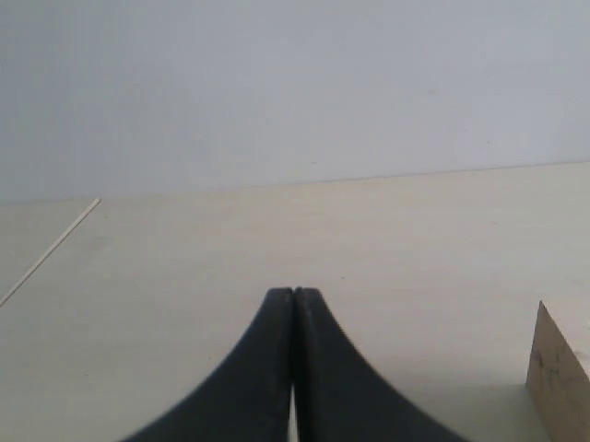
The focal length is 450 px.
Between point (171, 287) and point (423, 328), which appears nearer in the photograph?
point (423, 328)

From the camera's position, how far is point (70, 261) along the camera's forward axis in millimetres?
566

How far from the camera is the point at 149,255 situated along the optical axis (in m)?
0.554

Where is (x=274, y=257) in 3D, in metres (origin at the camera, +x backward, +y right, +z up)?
(-0.518, -0.022, -0.065)

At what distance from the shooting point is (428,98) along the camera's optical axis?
62.2cm

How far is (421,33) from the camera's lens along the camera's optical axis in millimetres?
584

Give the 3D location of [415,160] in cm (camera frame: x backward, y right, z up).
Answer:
(-66.0, 17.7, 5.8)

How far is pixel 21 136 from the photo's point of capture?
691 millimetres

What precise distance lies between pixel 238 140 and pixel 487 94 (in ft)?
1.148

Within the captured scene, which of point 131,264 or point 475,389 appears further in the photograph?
point 131,264

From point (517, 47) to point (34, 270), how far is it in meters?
0.662

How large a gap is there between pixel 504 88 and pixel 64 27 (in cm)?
59.4

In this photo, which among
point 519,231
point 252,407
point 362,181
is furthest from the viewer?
point 362,181

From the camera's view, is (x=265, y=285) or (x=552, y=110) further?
(x=552, y=110)

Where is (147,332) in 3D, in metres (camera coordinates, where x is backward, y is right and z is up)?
(-0.432, -0.138, -0.125)

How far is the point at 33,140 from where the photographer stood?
694 mm

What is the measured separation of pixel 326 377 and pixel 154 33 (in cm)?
62.3

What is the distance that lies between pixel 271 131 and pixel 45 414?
0.433m

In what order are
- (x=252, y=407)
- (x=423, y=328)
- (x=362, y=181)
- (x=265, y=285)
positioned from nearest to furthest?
(x=252, y=407), (x=423, y=328), (x=265, y=285), (x=362, y=181)

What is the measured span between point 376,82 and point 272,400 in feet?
1.936

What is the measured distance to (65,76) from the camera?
0.645 meters

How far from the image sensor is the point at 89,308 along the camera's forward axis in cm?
47.5

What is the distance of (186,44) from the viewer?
2.020 ft
